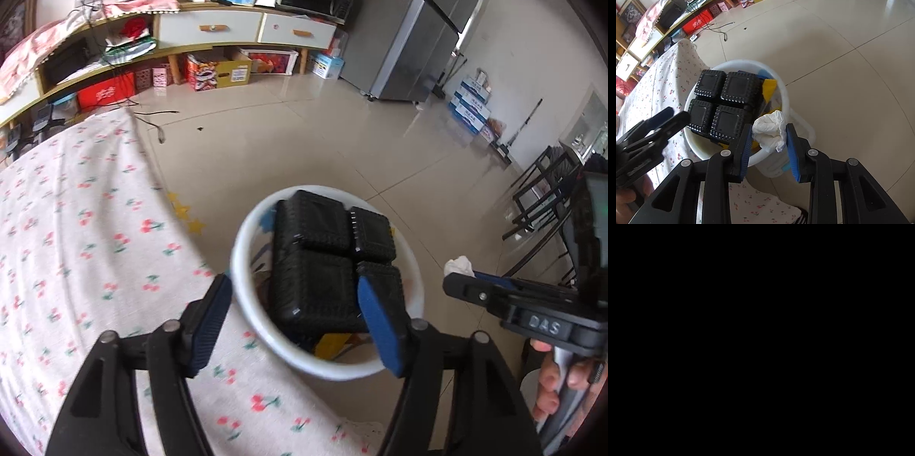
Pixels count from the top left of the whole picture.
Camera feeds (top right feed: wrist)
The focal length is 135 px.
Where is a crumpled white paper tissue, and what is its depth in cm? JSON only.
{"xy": [770, 132], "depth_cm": 11.2}
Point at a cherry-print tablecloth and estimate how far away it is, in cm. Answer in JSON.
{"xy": [665, 79], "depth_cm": 28.1}
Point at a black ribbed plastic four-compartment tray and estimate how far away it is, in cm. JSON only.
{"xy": [724, 103], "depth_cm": 19.4}
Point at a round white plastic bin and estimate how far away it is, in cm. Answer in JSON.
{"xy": [781, 94], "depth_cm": 19.4}
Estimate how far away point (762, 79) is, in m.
0.21
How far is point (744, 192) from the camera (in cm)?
24.9
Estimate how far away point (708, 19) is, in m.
0.97
